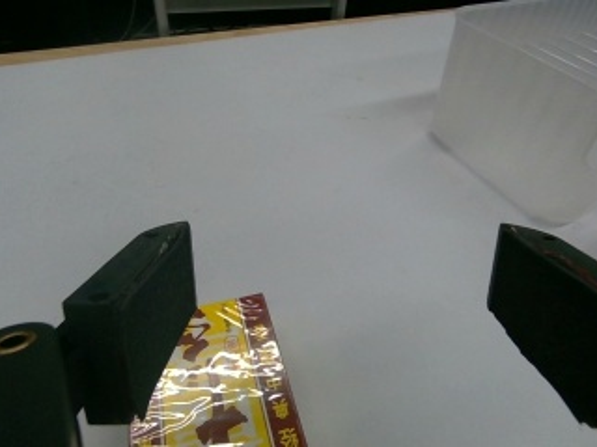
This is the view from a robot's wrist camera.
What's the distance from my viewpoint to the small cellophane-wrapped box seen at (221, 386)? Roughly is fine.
The small cellophane-wrapped box seen at (221, 386) sits about 16 cm away.
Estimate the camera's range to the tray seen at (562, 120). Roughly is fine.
I'd say 22 cm.
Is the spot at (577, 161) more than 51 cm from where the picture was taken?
No
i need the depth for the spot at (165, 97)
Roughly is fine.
I'd estimate 34 cm.
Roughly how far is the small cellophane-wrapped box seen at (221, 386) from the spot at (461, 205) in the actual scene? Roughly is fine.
Around 20 cm, point to point.
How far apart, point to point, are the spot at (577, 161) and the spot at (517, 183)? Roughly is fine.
Best guess: 4 cm.
